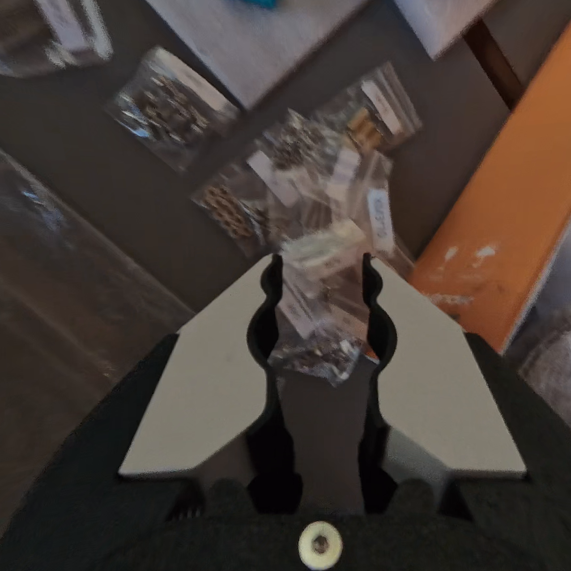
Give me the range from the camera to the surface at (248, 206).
18.6 centimetres
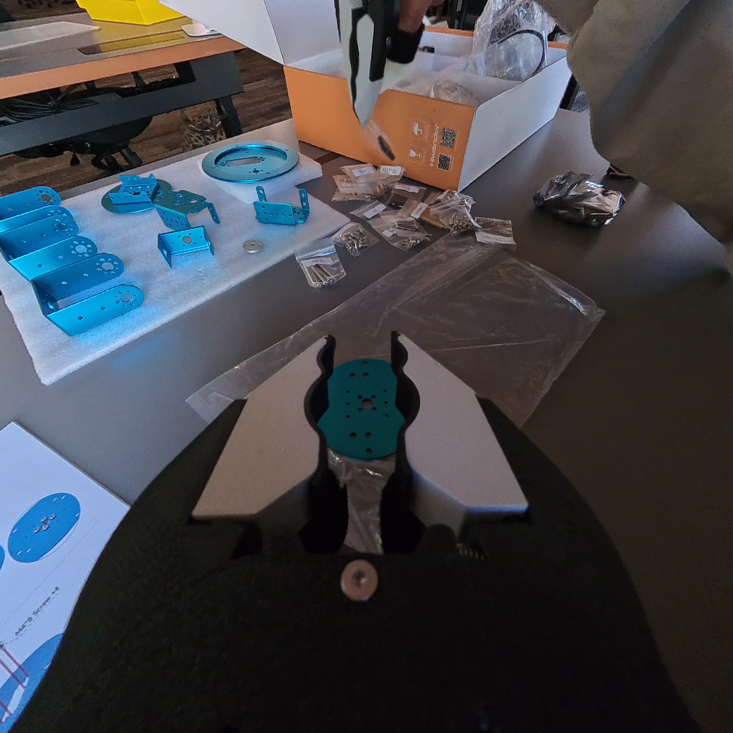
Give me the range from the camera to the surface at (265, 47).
42.2 centimetres
